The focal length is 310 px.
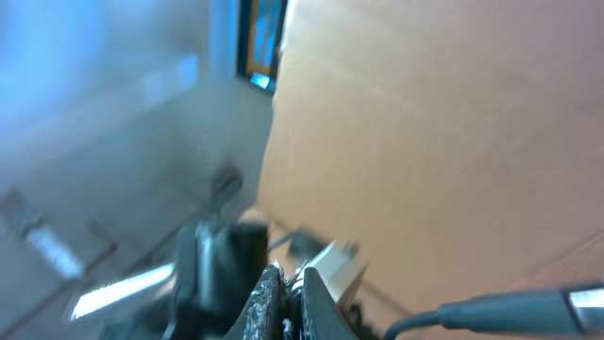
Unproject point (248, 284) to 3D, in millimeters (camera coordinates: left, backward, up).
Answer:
(36, -219, -83)

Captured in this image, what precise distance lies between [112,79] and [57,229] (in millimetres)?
1161

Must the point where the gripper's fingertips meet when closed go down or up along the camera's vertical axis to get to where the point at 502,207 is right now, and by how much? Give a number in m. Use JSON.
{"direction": "down", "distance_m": 0.049}

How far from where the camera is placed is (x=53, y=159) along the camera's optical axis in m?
1.85

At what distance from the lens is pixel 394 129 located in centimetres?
69.4

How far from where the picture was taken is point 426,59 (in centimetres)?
57.3

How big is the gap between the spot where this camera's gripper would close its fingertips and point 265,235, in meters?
0.14

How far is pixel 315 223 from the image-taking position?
1073mm

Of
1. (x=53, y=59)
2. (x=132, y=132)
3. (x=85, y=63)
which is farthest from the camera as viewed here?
(x=132, y=132)

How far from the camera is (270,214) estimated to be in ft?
4.01

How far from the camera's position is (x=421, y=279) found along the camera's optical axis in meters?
0.93

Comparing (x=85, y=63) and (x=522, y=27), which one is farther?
(x=85, y=63)

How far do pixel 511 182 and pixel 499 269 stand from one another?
0.27m

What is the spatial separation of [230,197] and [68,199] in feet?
4.07

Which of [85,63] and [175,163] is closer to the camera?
[85,63]

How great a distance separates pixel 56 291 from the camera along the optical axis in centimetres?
214.9

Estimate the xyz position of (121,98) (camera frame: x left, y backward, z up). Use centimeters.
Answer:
(111.7, -190.7, 43.7)

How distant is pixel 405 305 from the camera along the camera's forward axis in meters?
1.05

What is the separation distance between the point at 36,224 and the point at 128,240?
649 millimetres

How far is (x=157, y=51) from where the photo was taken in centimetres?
187.8

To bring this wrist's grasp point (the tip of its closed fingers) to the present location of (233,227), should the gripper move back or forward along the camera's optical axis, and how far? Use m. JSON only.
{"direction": "forward", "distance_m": 0.130}

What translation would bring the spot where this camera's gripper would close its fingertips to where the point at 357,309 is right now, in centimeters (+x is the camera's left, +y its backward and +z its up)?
(-4.1, -12.1, -6.5)

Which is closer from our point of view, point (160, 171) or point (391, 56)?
point (391, 56)

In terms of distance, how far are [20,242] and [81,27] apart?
58.84 inches

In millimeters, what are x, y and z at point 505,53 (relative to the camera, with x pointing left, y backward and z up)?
(-340, -500, 190)

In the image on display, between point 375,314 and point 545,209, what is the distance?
26.10 inches

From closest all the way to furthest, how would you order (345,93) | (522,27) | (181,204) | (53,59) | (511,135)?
(522,27), (511,135), (345,93), (53,59), (181,204)
